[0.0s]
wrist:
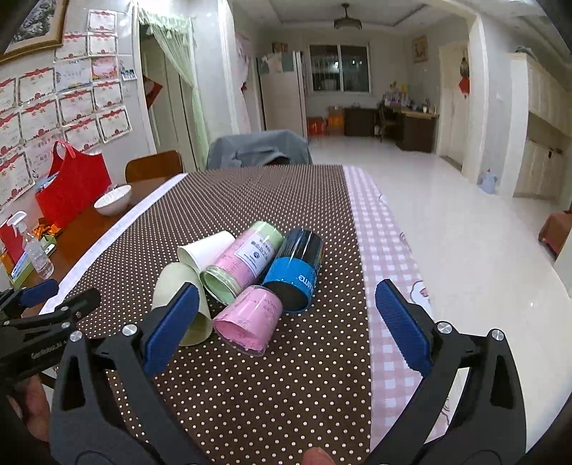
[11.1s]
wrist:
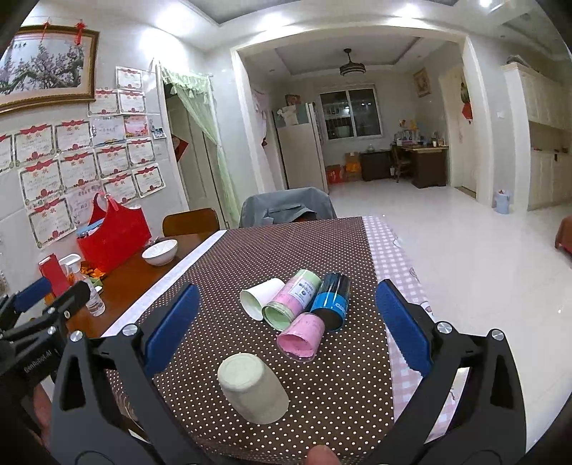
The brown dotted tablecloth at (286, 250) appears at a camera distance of seventy-two centimetres.
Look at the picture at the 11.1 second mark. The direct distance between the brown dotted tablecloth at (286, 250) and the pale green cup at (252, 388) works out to fifty-three centimetres.
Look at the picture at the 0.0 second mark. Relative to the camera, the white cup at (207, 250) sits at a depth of thirty-two centimetres.
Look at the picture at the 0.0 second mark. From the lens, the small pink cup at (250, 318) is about twenty-one centimetres away.
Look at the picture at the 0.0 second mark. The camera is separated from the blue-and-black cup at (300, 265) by twenty-seven centimetres.
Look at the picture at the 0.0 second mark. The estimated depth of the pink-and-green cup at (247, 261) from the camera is twenty-nine centimetres.
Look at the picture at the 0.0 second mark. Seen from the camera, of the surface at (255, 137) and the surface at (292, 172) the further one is the surface at (255, 137).
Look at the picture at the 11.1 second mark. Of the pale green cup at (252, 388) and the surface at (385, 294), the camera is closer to the surface at (385, 294).
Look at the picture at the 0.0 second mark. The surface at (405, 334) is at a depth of seven centimetres.
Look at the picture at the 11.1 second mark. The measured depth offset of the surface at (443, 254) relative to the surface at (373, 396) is one hundred thirty-seven centimetres.
